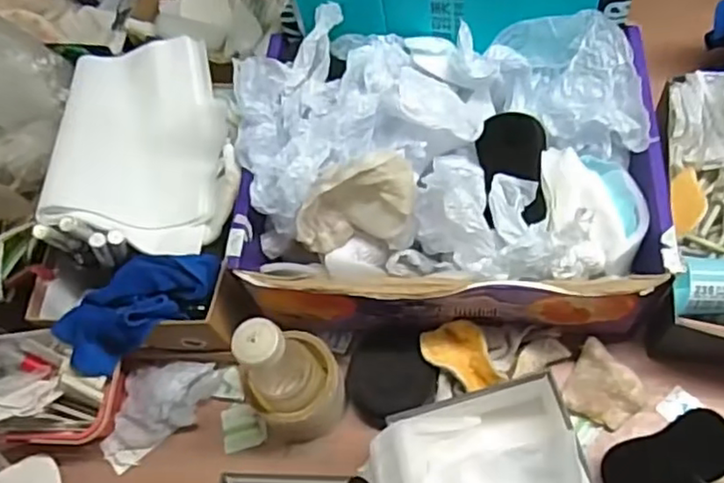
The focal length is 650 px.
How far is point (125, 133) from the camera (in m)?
0.67
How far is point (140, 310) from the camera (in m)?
0.61
